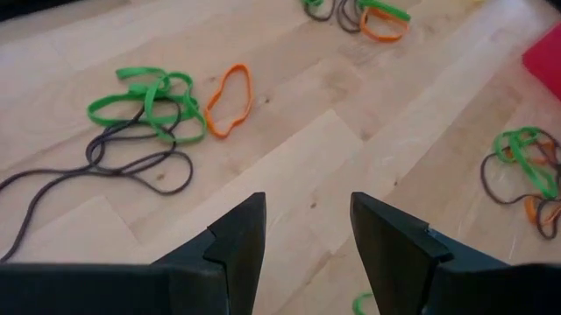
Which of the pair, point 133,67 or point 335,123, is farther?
point 335,123

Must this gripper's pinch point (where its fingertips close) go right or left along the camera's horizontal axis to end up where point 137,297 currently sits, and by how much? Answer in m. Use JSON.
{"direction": "left", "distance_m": 0.029}

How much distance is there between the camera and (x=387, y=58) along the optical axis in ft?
1.062

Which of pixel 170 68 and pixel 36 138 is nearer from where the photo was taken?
pixel 36 138

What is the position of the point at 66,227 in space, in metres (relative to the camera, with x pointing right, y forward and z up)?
(-0.137, 0.177, -0.042)

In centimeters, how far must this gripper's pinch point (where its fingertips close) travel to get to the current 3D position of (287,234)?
11.0

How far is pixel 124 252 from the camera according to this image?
18.1 cm

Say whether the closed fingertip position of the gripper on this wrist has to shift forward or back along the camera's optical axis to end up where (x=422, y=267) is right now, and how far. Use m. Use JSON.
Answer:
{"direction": "back", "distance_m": 0.047}

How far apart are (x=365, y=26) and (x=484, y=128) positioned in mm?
180

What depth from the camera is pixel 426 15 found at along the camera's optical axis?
15.00 inches

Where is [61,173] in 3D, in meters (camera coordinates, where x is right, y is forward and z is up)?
(-0.148, 0.188, -0.009)

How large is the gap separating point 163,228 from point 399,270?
0.164 m

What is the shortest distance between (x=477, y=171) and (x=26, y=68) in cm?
40.9

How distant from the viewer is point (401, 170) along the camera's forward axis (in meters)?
0.265

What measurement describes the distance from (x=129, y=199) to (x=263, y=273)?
106mm

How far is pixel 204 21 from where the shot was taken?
27.2cm

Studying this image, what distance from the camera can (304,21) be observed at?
31.0cm

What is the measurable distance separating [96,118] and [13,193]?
0.223ft

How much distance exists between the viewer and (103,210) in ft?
0.613

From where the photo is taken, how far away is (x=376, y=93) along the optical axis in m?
0.297

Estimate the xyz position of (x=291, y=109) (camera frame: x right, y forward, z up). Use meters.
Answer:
(0.008, 0.259, 0.046)

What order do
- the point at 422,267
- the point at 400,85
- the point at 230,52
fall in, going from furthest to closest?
1. the point at 400,85
2. the point at 230,52
3. the point at 422,267

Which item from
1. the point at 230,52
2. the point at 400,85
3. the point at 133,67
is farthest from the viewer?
the point at 400,85

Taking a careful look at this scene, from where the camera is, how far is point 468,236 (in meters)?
0.256

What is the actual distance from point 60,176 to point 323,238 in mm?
189

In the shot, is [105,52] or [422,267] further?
[105,52]

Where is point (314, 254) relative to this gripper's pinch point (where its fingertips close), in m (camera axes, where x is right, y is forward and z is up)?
(0.013, 0.103, -0.051)
